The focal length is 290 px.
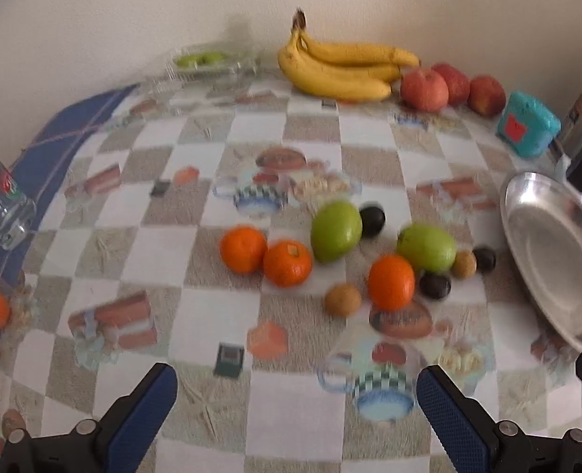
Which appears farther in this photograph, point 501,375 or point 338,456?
point 501,375

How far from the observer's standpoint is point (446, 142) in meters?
0.331

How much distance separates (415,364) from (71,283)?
0.322m

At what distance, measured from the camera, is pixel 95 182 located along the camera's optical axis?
0.306 metres

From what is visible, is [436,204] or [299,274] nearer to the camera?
[299,274]

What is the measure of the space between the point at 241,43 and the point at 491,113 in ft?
1.468

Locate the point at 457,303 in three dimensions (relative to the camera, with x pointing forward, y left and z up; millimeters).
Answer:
(209, -141, -52)

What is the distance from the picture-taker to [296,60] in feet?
1.207

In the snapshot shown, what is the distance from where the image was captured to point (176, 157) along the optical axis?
31.7 cm

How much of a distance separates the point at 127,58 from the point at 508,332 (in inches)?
29.12

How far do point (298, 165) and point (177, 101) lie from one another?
260 mm

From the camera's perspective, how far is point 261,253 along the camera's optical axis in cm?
21.3

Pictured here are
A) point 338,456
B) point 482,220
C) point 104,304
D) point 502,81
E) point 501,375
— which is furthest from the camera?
point 502,81

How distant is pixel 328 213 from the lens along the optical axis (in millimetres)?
221

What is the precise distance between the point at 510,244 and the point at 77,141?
24.10 inches

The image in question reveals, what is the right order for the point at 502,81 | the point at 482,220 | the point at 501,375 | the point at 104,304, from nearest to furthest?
1. the point at 501,375
2. the point at 104,304
3. the point at 482,220
4. the point at 502,81

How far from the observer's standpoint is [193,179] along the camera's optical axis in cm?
29.5

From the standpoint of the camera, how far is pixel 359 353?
189 millimetres

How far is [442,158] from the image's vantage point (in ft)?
1.017

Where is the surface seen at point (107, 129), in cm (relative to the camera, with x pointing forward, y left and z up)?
(37.5, 28.9, 18.4)

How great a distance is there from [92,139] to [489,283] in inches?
21.56

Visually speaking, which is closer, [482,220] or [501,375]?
[501,375]

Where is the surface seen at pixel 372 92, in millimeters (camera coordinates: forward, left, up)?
(361, -112, 207)
